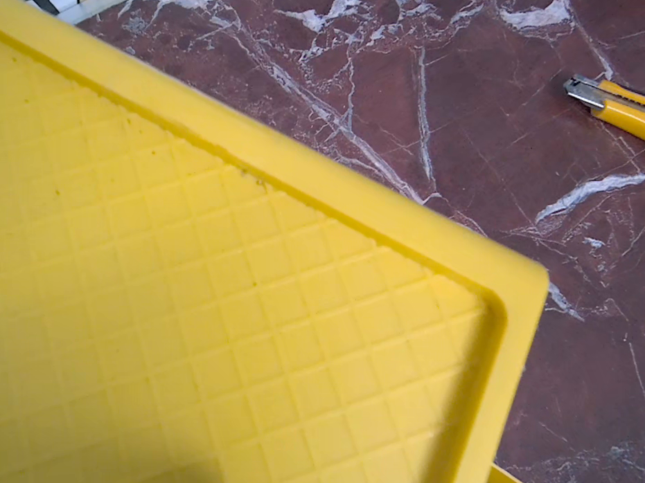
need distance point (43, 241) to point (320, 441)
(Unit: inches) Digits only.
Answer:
3.0
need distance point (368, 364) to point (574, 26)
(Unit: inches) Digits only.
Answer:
18.5
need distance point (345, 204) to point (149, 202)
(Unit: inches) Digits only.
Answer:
1.9
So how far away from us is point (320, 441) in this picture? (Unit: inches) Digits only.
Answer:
4.0
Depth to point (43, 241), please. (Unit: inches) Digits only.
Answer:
3.8
